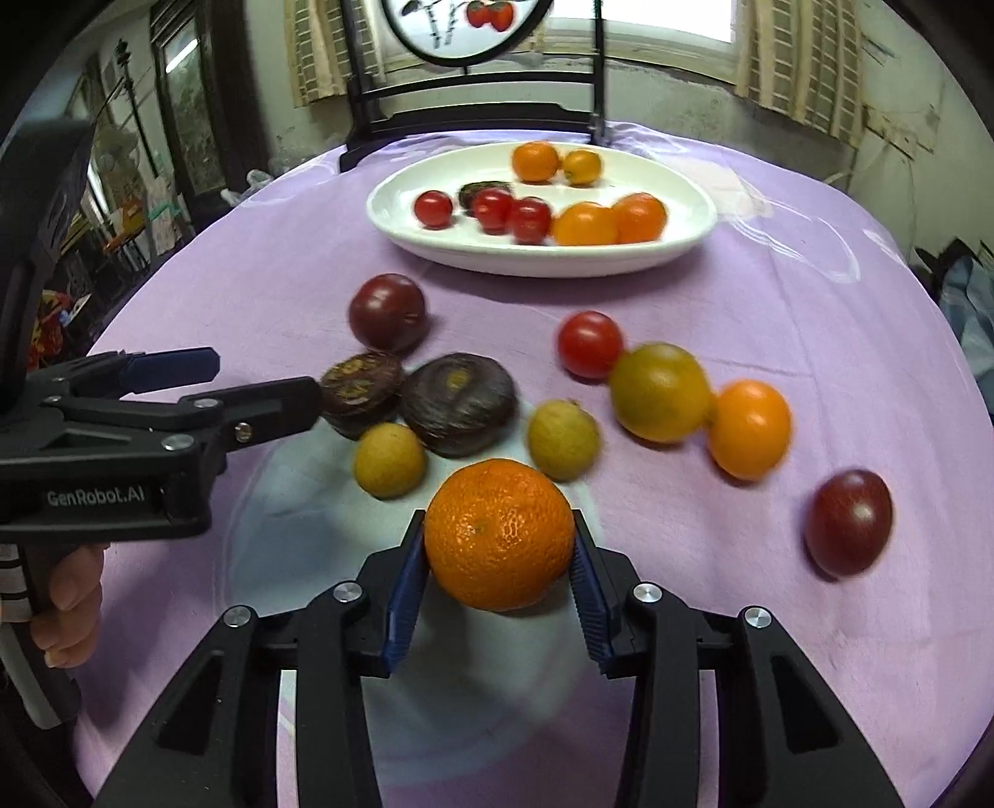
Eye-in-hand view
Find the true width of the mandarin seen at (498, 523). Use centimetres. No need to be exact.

Approximately 4 centimetres.

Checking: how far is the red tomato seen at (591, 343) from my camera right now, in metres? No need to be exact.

I'd estimate 0.15 metres.

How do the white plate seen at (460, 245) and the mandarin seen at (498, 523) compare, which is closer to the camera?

the mandarin

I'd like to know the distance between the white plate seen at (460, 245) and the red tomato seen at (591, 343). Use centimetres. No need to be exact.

About 8 centimetres.

